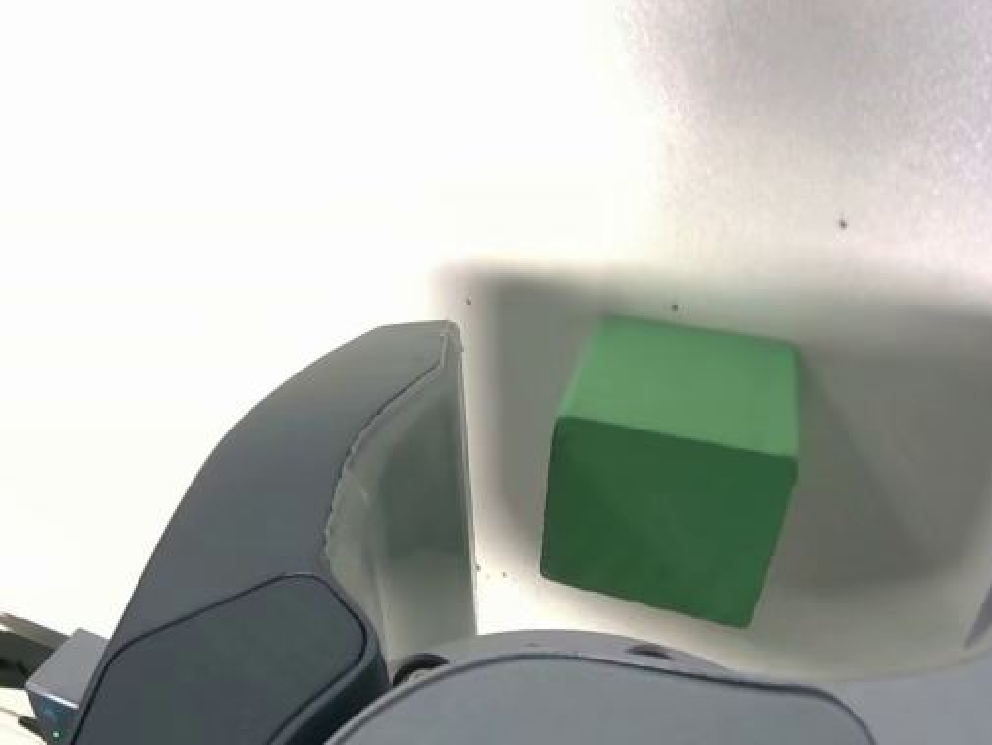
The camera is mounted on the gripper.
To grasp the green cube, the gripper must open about 3.9 centimetres.
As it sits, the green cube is 4.5 centimetres tall.
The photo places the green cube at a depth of 12.5 centimetres.
